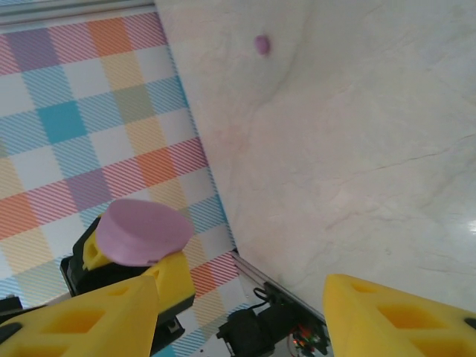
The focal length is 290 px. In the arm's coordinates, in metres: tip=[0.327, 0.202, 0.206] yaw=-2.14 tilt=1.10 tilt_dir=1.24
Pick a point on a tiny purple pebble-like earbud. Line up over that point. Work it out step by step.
Tiny purple pebble-like earbud: pixel (262, 41)
Going straight down, the gripper lands: right of the image
Gap right in the image: about -0.274 m
Gap up in the image: about -0.003 m
Image right, in the arm's axes = (cos(yaw), sin(yaw)) = (cos(-2.14), sin(-2.14)) = (-0.539, -0.842)
Image up, in the arm's axes = (-sin(yaw), cos(yaw)) = (0.842, -0.539)
Move = gap right * image right + gap up * image up = -0.274 * (-0.539, -0.842) + (-0.003) * (0.842, -0.539) = (0.145, 0.232) m
Goal = tip + move = (0.327, 0.202) + (0.145, 0.232) = (0.472, 0.434) m
Distance to move = sqrt(0.145^2 + 0.232^2) = 0.274 m
Lined up before the move (within 0.02 m)? 0.274 >= 0.02, so no
